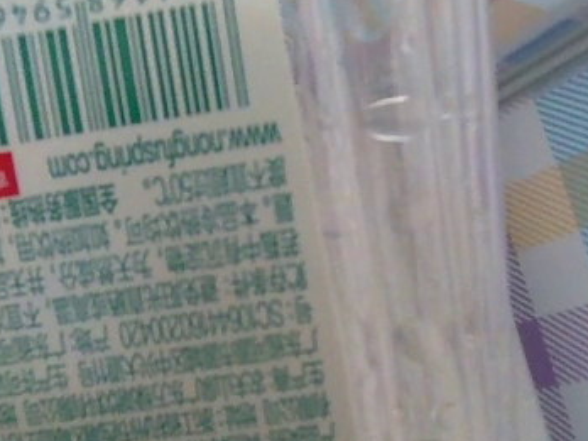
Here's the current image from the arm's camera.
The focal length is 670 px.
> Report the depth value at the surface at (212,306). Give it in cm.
About 6.1 cm from the camera.
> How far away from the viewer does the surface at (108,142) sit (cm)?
About 6.0 cm from the camera.
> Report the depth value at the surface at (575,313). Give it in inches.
It's 32.8 in away.
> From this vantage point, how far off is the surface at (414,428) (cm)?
Looks like 6.5 cm.
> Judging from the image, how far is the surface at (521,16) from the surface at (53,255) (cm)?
Estimated: 78.2 cm.
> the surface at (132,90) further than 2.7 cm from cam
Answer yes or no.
Yes
